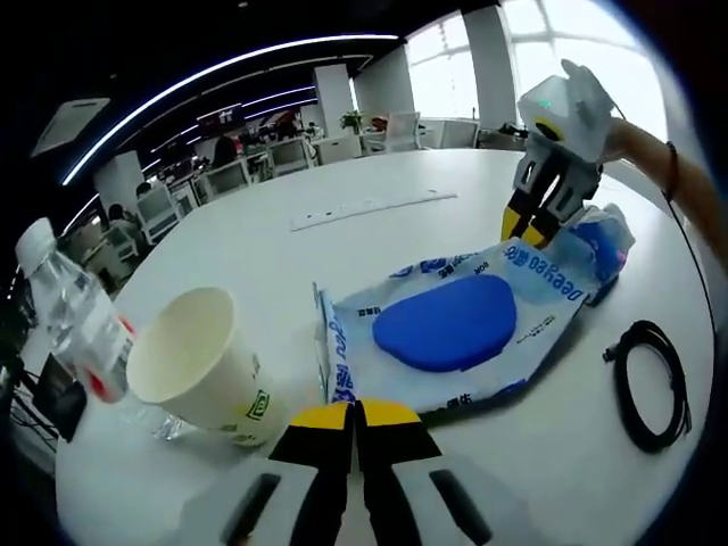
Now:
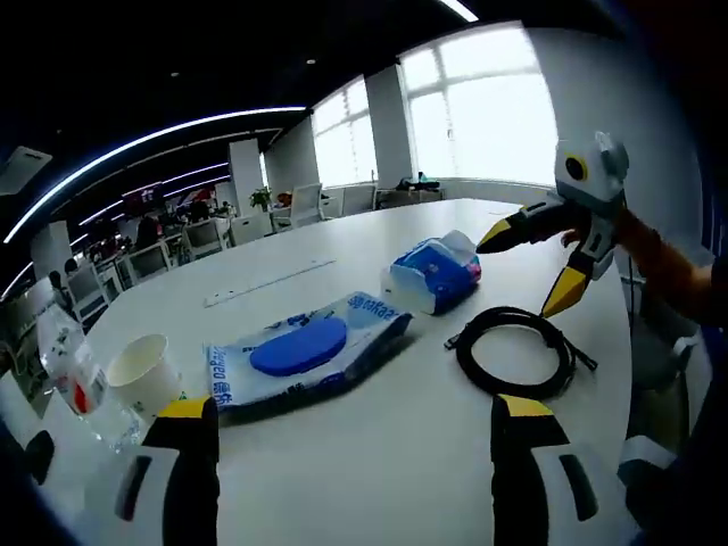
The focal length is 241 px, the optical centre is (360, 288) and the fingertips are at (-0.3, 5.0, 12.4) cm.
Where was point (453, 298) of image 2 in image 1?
[606, 288]
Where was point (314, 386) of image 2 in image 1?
[485, 398]
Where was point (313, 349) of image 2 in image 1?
[477, 330]
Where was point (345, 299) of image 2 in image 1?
[500, 248]
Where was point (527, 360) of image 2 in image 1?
[658, 401]
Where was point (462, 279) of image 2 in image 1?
[616, 268]
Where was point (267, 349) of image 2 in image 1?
[403, 317]
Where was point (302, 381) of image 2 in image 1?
[468, 390]
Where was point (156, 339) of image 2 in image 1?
[218, 302]
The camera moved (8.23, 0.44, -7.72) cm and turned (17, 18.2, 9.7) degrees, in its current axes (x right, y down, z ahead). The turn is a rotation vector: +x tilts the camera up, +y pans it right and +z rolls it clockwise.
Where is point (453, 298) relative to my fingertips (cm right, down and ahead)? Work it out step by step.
Same point in image 1: (606, 288)
Lens distortion: too large to triangulate
Depth by eye ≈ 31.8 cm
Right of the camera ≈ 12.9 cm
Down from the camera ≈ 1.4 cm
From the fingertips = (right, down, depth) - fingertips = (12.9, 1.4, 31.8) - (-0.3, 5.0, 12.4) = (13.2, -3.6, 19.4) cm
Between the fingers? no
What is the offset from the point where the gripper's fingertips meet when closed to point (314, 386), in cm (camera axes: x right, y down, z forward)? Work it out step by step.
Same point in image 1: (485, 398)
Lens distortion: too large to triangulate
Depth by eye ≈ 18.7 cm
Right of the camera ≈ -3.8 cm
Down from the camera ≈ 8.1 cm
From the fingertips = (right, down, depth) - fingertips = (-3.8, 8.1, 18.7) - (-0.3, 5.0, 12.4) = (-3.5, 3.1, 6.3) cm
Between the fingers? no
